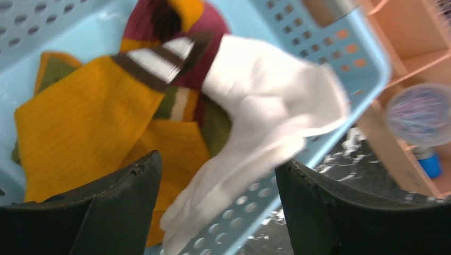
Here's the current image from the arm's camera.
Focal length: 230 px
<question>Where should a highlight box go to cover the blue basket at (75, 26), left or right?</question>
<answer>Left</answer>
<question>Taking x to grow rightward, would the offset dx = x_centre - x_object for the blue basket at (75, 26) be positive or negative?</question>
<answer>Positive</answer>
